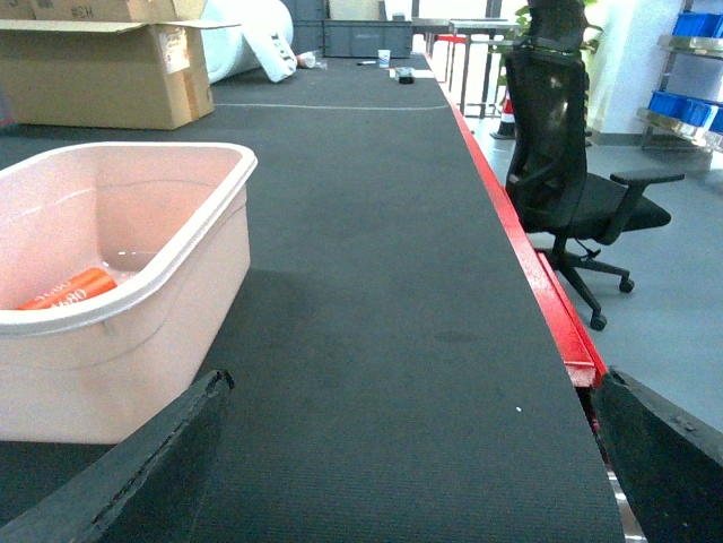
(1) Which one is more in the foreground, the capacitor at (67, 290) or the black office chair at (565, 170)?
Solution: capacitor
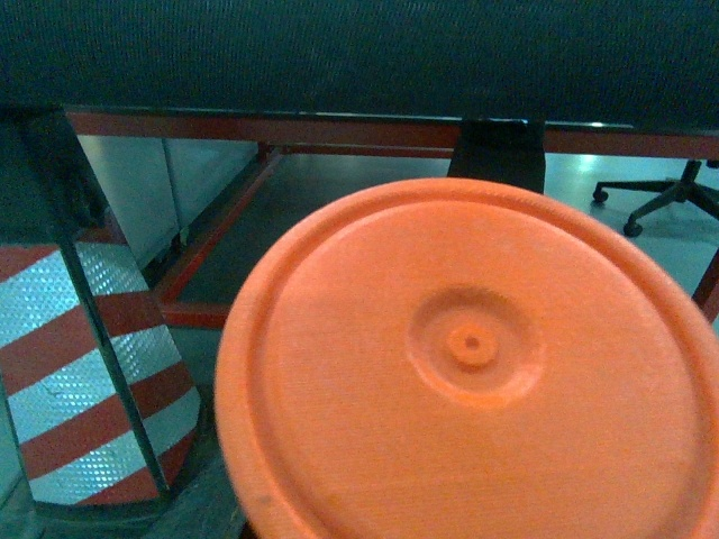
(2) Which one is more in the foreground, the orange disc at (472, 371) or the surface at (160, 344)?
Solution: orange disc at (472, 371)
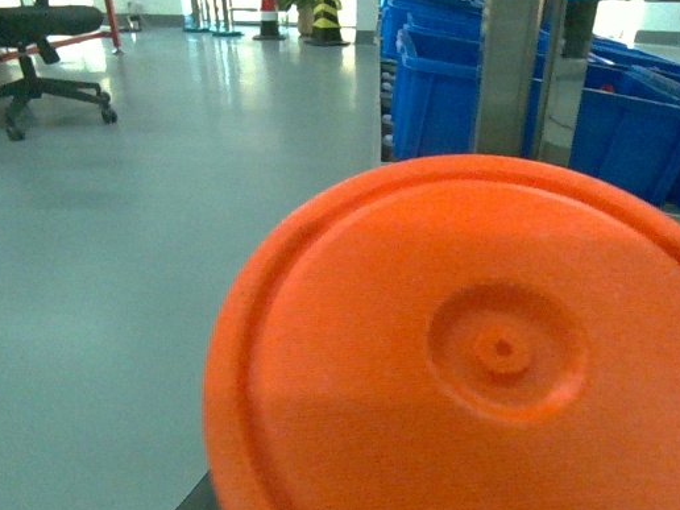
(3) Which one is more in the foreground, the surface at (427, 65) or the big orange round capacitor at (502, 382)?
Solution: big orange round capacitor at (502, 382)
